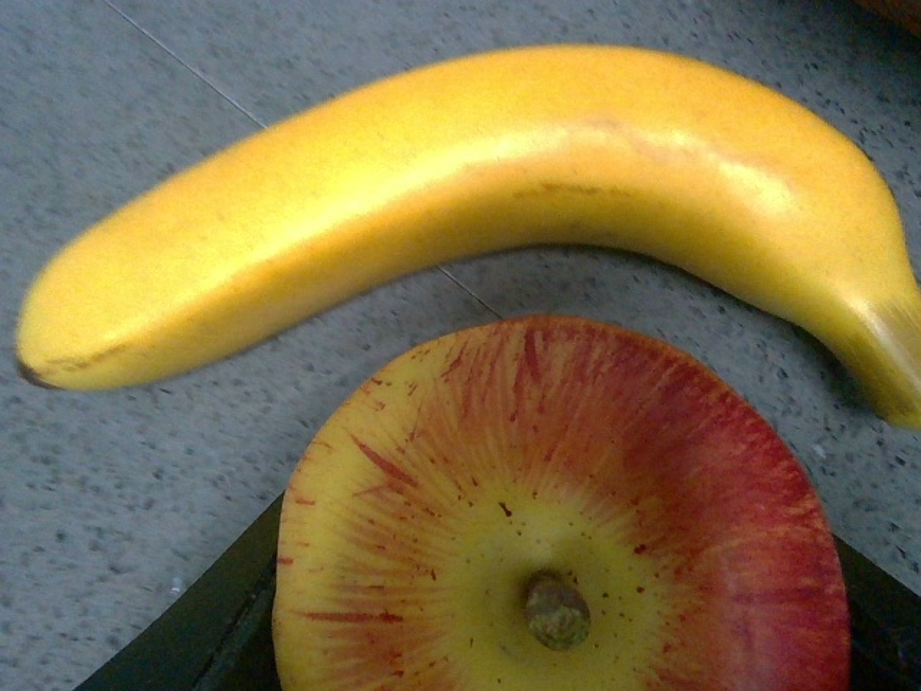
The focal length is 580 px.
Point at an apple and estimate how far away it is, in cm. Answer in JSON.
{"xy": [541, 504], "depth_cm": 6.1}
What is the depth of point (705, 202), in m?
0.108
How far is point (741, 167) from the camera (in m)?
0.105
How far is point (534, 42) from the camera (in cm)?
16.7
